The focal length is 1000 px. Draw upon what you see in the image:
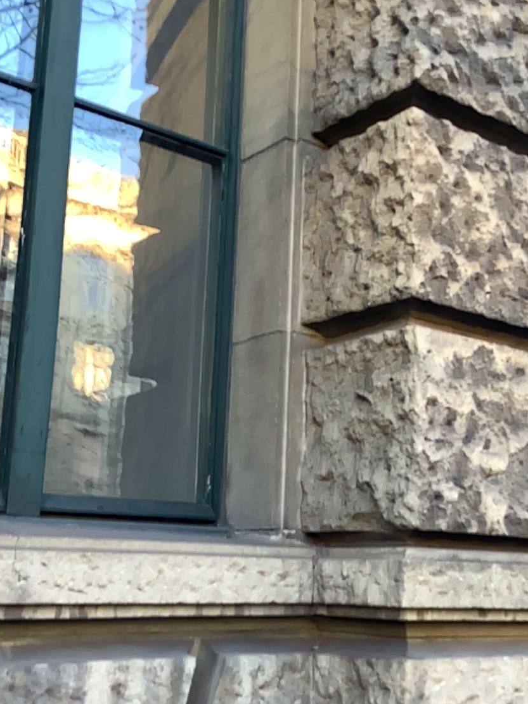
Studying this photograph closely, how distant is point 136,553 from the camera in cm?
202

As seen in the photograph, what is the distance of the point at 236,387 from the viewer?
256 cm

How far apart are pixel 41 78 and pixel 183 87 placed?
150 centimetres

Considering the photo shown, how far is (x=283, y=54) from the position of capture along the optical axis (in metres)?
2.64

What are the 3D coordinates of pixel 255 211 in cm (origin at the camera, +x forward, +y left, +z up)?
(262, 2, 36)

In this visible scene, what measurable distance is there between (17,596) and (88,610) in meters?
0.16

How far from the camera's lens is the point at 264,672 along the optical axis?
2.12m

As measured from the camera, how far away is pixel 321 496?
7.53 ft

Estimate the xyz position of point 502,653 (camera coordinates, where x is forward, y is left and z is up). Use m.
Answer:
(2.29, -0.55, -0.70)

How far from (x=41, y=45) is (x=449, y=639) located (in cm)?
169

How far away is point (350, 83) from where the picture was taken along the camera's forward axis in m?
2.47

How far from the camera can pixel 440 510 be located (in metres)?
2.18

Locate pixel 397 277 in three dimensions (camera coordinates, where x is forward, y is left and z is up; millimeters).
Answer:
(2251, -302, 167)

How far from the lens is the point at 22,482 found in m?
2.27

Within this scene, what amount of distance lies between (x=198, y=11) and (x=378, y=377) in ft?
6.50

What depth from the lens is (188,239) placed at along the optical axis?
345 cm
